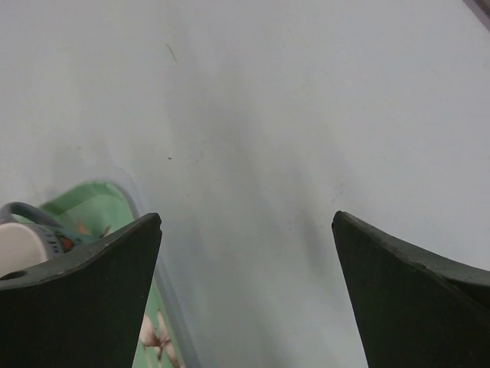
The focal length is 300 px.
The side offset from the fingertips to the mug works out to 15.2 cm to the left.
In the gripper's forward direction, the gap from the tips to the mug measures 1.7 cm.
